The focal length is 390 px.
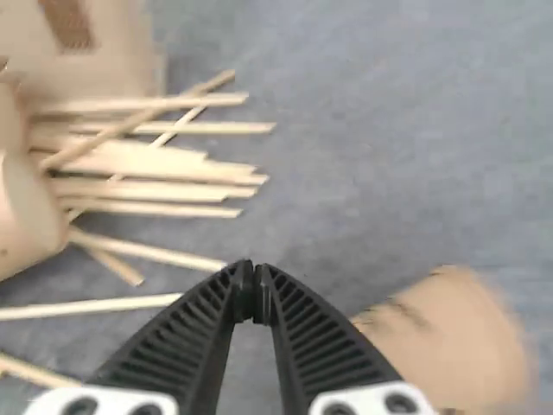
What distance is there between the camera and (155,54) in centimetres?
27.6

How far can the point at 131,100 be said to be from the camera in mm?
264

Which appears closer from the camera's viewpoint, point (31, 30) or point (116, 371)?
point (116, 371)

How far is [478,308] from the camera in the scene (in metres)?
0.176

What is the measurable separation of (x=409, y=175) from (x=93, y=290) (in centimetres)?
22.0

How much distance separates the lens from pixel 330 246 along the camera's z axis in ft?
0.832

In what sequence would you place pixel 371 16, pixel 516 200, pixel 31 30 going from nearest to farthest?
pixel 31 30 < pixel 516 200 < pixel 371 16

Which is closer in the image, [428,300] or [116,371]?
[116,371]

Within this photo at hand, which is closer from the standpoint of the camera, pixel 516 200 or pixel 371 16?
pixel 516 200

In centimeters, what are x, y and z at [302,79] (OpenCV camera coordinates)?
(1.4, -10.2, 31.2)

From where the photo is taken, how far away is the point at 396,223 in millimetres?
266

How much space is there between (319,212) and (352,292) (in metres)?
0.057

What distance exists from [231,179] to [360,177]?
0.302 ft

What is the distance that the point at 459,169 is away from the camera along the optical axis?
0.956 feet

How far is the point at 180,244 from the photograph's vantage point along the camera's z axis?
243 mm

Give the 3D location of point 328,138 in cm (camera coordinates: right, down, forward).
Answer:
(3.3, -5.1, 28.9)

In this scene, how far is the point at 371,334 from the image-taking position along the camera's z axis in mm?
177

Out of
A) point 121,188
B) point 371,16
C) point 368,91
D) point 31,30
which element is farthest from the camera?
point 371,16

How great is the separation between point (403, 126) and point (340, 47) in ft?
0.299

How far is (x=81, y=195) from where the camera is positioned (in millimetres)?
244

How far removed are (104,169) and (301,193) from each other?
0.128 meters

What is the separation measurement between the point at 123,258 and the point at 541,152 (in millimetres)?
316

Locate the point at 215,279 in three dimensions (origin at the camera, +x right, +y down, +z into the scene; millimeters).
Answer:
(-21, 22, 118)
